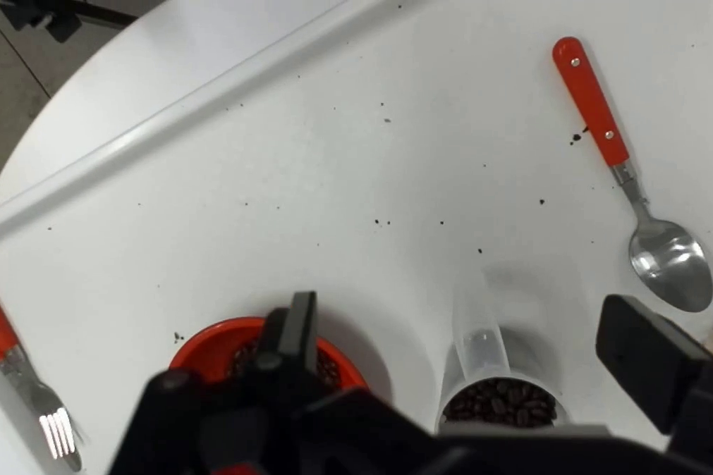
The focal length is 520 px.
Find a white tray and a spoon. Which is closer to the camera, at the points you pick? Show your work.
White tray: pixel (212, 216), depth ≈ 39.9 cm
Spoon: pixel (670, 265), depth ≈ 33.9 cm
Compare the depths: 33.9 < 39.9
Answer: spoon
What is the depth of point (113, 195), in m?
0.407
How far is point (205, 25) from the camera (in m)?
0.364
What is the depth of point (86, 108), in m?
0.393
